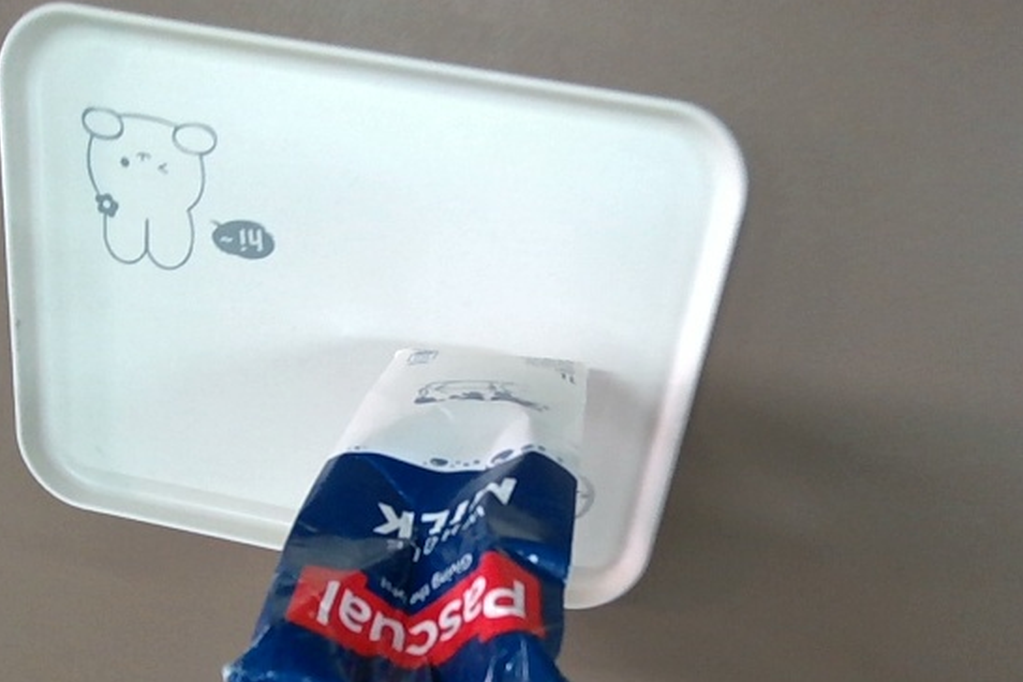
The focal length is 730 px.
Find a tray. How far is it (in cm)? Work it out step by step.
Location: (248, 216)
Edge pixels: (8, 255), (700, 365)
Size in pixels = √((700 − 8)² + (365 − 255)²) = 701 px
Physical size ≈ 31.3 cm
Distance = focal length × physical size / size in pixels = 730 × 31.3 / 701 = 32.6 cm
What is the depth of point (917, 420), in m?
0.31
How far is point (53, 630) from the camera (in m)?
0.40
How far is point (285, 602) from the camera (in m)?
0.13
